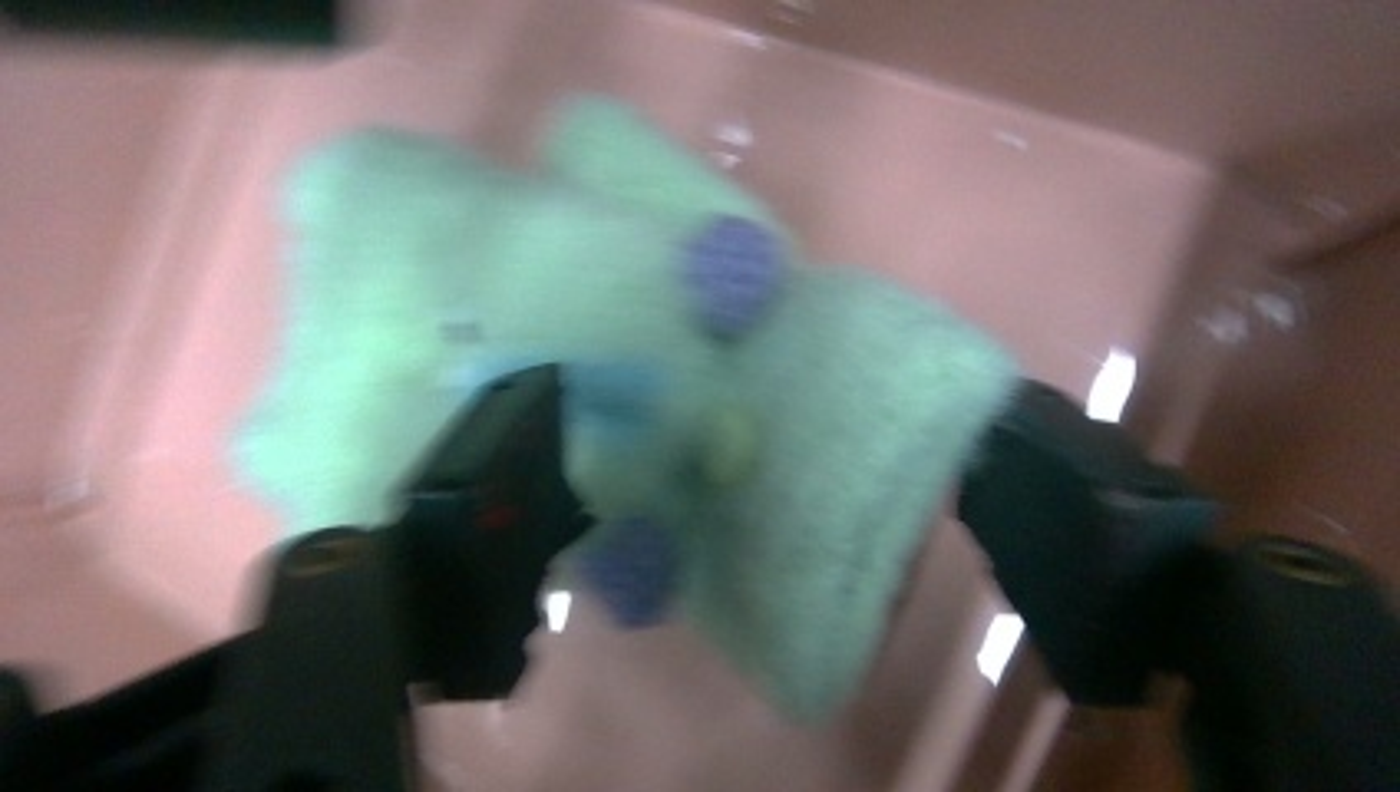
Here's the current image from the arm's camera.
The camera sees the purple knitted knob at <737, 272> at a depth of 10.1 centimeters.
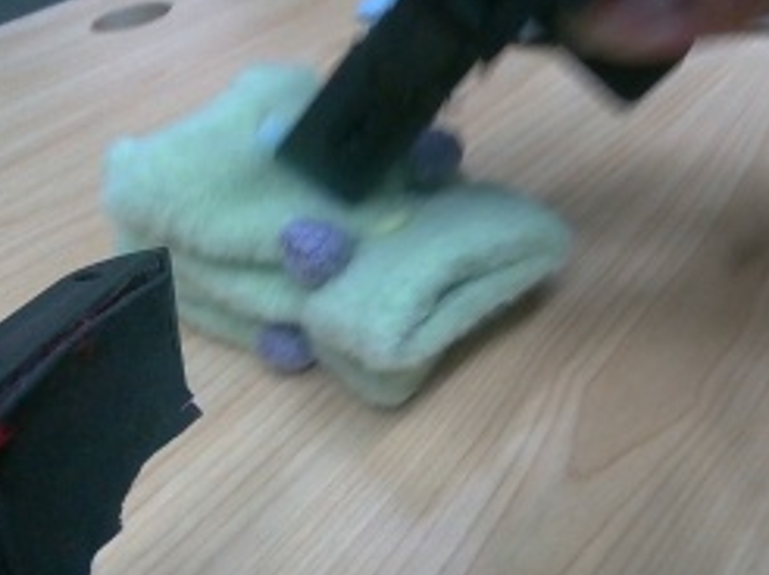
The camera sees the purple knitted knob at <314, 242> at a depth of 15.0 centimeters.
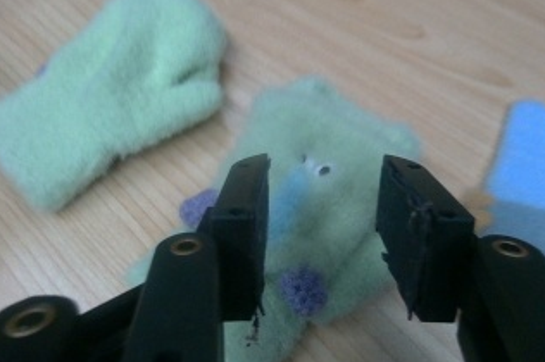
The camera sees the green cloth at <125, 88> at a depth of 15.6 centimeters.
